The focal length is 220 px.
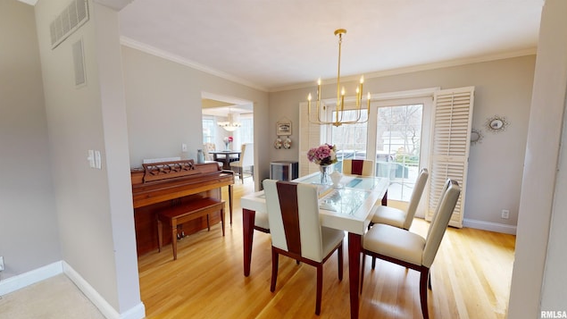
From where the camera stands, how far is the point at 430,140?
3.16 metres

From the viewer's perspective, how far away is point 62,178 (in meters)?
1.81

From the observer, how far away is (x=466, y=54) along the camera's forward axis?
2798mm

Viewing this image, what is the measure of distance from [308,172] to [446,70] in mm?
2682

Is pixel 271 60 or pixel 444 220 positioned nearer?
pixel 444 220

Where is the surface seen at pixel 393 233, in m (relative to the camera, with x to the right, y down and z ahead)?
(0.89, 0.60, 1.75)

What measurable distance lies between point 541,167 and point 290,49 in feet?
8.70

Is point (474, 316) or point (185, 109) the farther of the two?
point (185, 109)

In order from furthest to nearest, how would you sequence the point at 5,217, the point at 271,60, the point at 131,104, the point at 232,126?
1. the point at 232,126
2. the point at 271,60
3. the point at 131,104
4. the point at 5,217

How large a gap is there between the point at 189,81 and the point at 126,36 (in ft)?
2.84

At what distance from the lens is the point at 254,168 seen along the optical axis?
4.71 meters

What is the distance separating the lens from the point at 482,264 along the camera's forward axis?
7.19 ft

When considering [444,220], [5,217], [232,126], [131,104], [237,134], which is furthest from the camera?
[237,134]

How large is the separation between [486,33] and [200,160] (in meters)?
3.66

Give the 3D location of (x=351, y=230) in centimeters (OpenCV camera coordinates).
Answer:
(45, 47, 144)

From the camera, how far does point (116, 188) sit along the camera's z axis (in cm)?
137

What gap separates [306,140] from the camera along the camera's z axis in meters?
4.22

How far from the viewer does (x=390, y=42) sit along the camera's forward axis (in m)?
2.45

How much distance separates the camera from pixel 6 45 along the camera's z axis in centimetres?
167

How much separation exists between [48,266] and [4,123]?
1.28 m

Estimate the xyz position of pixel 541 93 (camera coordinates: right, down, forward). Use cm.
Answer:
(54, -14, 45)

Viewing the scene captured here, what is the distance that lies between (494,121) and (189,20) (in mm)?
3875

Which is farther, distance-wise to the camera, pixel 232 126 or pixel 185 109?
pixel 232 126
